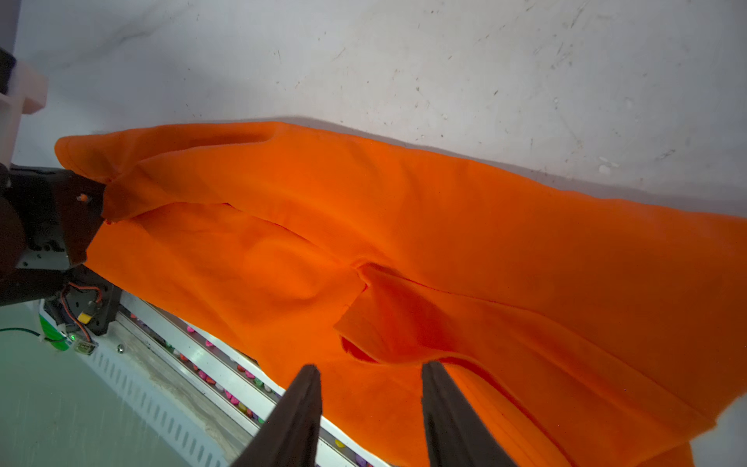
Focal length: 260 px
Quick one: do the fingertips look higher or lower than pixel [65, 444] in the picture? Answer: Higher.
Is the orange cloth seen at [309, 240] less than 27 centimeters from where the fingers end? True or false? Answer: True.
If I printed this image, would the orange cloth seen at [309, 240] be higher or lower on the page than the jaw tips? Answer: Higher.
